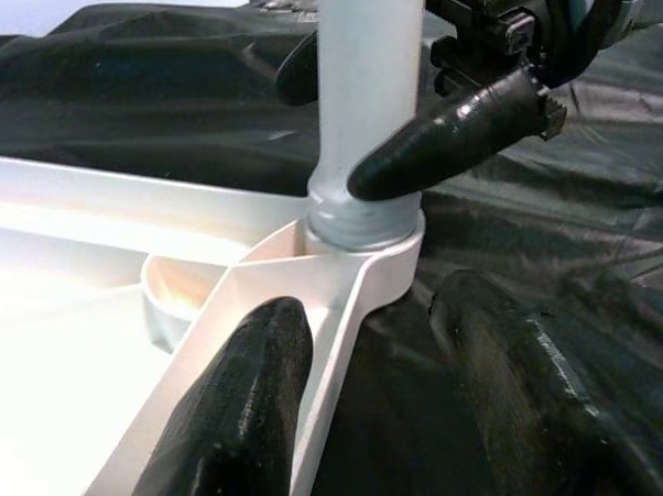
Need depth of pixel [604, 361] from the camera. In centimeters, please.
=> 18.3 centimeters
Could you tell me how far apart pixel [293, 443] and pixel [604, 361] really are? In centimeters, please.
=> 16.0 centimeters
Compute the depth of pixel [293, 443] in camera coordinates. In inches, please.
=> 3.0 inches
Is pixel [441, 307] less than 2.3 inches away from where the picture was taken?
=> nope
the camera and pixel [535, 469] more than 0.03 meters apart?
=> yep
